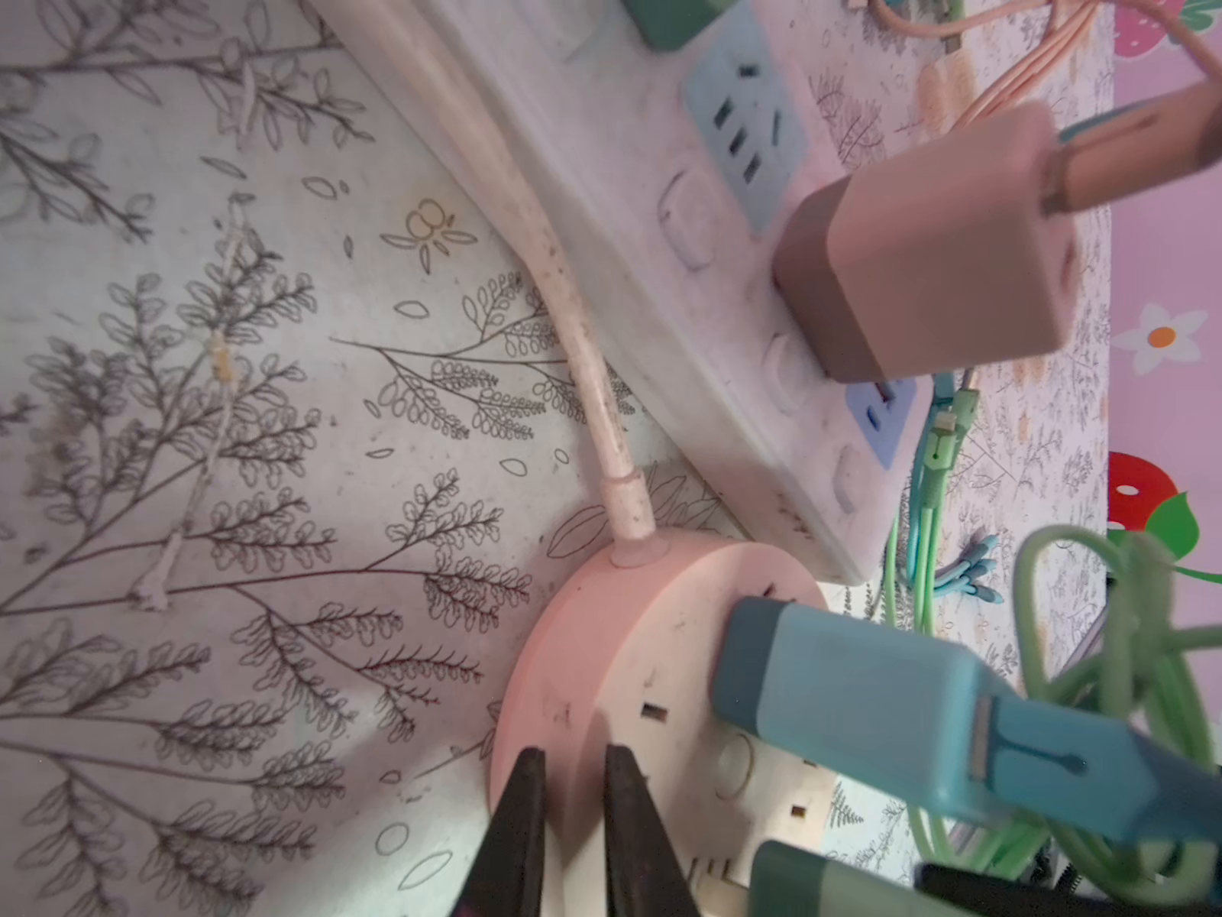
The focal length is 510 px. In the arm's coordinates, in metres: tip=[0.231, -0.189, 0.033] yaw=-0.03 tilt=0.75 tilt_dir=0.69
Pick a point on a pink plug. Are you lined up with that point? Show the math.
Pink plug: pixel (929, 247)
Going straight down, the gripper lands at: (572, 777)
Error right in the picture ≈ 0.054 m
Error up in the picture ≈ 0.091 m
Picture right, in the arm's axes = (cos(yaw), sin(yaw)) = (cos(-0.03), sin(-0.03)) = (1.000, -0.030)
Picture up, in the arm's axes = (-sin(yaw), cos(yaw)) = (0.030, 1.000)
Move = error right × picture right + error up × picture up = 0.054 × (1.000, -0.030) + 0.091 × (0.030, 1.000) = (0.057, 0.089) m
Target = tip + move = (0.231, -0.189) + (0.057, 0.089) = (0.288, -0.100) m
Length of the move = √(0.057² + 0.089²) = 0.106 m
Lined up (within 0.02 m)? 0.106 ≥ 0.02, so no
